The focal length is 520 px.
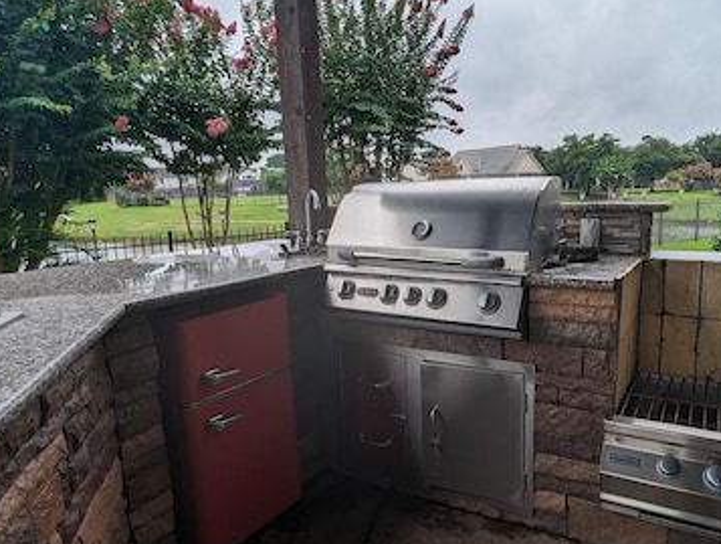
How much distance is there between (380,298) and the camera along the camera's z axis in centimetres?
234

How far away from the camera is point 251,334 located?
216cm

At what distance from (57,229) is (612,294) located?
385cm

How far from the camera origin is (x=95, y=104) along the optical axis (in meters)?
3.63

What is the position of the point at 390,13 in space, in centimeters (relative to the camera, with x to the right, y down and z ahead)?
(26, -209, 424)

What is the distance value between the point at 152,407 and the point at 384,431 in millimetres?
1069

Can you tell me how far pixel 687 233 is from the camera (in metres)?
6.81

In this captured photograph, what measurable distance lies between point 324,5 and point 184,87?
134 centimetres

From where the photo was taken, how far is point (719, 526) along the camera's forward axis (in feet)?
5.87

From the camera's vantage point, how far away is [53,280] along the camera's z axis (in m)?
2.27

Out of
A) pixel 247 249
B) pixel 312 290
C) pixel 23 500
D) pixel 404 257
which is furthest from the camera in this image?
pixel 247 249

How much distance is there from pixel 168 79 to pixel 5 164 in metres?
1.20

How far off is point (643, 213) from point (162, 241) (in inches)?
146

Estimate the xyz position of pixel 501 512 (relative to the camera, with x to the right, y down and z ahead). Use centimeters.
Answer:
(63, 107, 228)

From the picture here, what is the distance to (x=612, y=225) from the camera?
2.49m

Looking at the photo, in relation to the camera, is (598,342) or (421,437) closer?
(598,342)

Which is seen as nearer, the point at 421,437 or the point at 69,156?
the point at 421,437

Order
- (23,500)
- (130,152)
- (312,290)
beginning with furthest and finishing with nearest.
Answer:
(130,152) > (312,290) > (23,500)

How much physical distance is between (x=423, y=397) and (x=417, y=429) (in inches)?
6.7

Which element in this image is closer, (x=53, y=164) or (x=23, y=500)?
(x=23, y=500)

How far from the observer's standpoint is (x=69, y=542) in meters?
1.41

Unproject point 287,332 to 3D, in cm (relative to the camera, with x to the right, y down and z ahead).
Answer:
(-31, 27, 235)

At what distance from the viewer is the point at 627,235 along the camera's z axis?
8.06ft
